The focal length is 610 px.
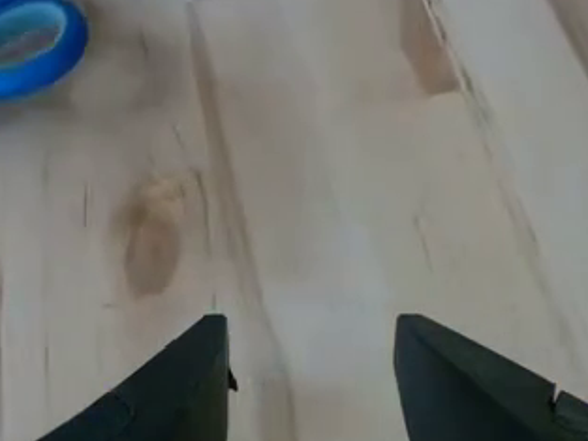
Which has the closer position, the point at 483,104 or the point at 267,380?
the point at 267,380

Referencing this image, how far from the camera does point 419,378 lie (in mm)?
94

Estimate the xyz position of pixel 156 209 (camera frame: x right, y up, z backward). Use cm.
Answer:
(-4.4, 0.4, -19.4)

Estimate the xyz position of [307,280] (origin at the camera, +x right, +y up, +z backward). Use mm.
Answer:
(4, -18, -182)

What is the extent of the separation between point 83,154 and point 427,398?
6.02 inches

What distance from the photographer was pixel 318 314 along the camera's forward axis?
0.582 feet

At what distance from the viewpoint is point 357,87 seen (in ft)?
0.70

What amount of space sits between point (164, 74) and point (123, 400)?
16.8 cm

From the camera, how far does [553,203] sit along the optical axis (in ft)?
0.63

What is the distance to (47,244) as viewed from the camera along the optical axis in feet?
0.62

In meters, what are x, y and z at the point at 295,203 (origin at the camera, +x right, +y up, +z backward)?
(0.000, 0.005, -0.194)

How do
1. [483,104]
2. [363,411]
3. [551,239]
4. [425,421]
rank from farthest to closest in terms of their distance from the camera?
[483,104], [551,239], [363,411], [425,421]

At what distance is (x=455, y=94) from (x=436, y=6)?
0.134 ft

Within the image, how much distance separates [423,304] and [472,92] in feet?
0.26

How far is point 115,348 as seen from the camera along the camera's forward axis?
0.17 metres

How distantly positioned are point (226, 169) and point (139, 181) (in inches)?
1.12

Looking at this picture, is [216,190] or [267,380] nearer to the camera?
[267,380]

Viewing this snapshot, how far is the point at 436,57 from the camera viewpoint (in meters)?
0.22

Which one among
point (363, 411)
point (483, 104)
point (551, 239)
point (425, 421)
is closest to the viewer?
point (425, 421)

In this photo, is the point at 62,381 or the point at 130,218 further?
the point at 130,218

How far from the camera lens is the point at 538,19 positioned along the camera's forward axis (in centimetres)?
22.6

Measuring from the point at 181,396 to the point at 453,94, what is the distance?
0.17m

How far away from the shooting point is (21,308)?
0.588 feet
